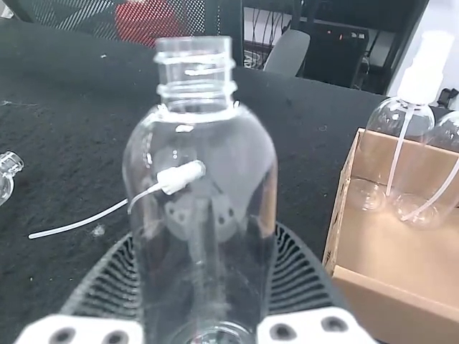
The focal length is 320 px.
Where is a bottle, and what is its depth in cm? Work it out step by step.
Position in the image: (404, 116)
Edge pixels: (379, 105), (428, 137)
Apparent size = √((428 - 379)² + (137 - 105)²) = 59 px
Real size ≈ 4.5 cm
Distance from the camera = focal length · real size / apparent size = 320 · 4.5 / 59 = 24.4 cm
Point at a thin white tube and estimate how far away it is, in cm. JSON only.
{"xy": [437, 195], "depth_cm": 26.1}
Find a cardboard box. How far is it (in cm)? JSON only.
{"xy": [394, 270], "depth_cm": 24.1}
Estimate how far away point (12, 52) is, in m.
0.433
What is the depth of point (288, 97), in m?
0.376
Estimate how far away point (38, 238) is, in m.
0.240
